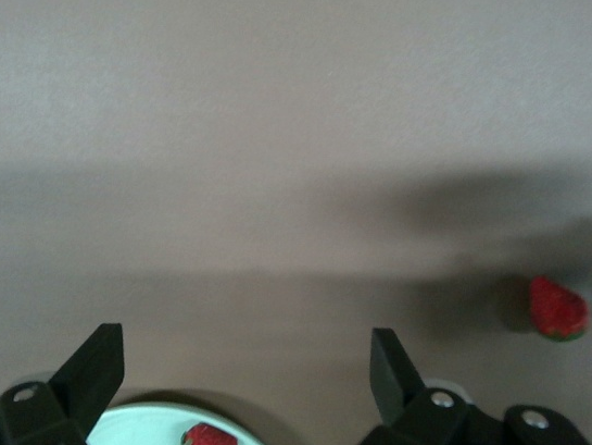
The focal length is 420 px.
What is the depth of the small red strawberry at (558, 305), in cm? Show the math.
Real size ≈ 3.0 cm
Endpoints: (542, 334), (567, 289)
Size in the image = √((567 - 542)² + (334 - 289)²) = 51 px
Depth = focal length × real size / size in the image = 420 × 3.0 / 51 = 24.7 cm
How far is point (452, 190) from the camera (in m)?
0.260
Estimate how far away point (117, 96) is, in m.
0.258
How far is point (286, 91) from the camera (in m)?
0.255
